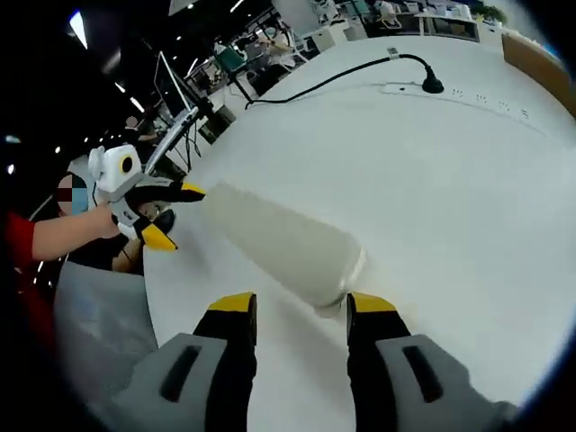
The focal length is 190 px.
Input: Is the surface at x=413, y=183 less than 30 centimetres from the camera? Answer yes or no.
Output: yes
Input: distance from the surface at x=302, y=136 to the surface at x=184, y=196, in cm?
Output: 21.1
Input: what is distance of the surface at x=321, y=58 to the camera
Report lengths in cm.
Output: 56.8
Input: Judging by depth only, is the surface at x=372, y=216 nearer to the viewer than the surface at x=302, y=136? Answer yes or no.
Output: yes
Input: Along the viewing direction, how far away is the surface at x=386, y=88, in cm?
Output: 25.4
